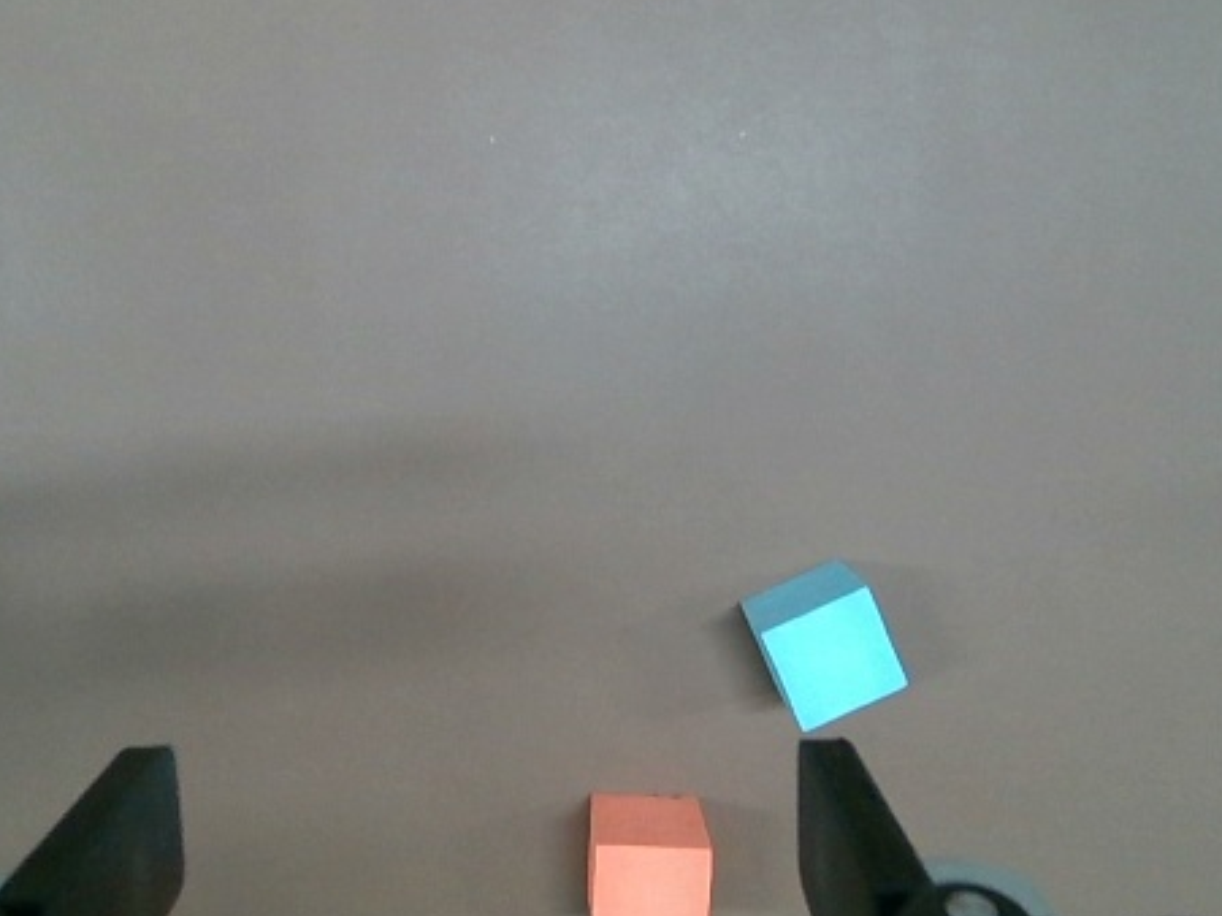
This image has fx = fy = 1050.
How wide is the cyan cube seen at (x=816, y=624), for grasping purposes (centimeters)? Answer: roughly 6.3 centimeters
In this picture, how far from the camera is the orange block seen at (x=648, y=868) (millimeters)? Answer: roughly 554 millimeters
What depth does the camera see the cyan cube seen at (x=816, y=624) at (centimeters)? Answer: roughly 54.2 centimeters
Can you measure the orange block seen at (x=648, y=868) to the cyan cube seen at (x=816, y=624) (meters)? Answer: roughly 0.159 meters
